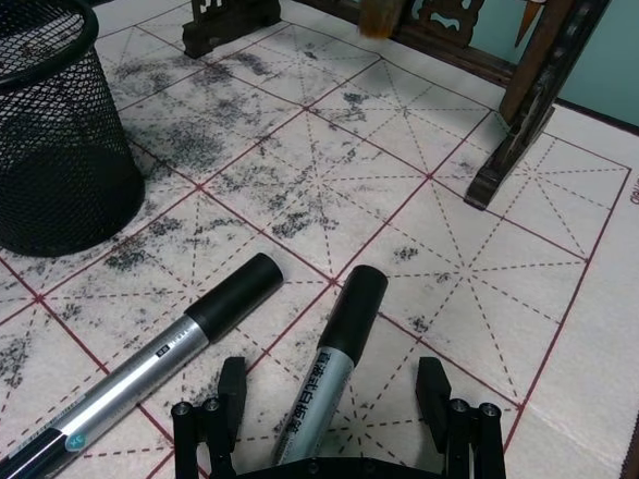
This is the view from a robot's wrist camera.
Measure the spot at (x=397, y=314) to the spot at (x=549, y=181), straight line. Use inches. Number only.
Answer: 5.7
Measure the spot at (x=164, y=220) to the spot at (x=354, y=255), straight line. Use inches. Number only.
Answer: 4.2
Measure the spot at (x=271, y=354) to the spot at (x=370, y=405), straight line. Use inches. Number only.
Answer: 1.9
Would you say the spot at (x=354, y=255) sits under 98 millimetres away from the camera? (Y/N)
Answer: N
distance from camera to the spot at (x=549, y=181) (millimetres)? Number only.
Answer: 273
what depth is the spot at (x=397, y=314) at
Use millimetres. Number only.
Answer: 207
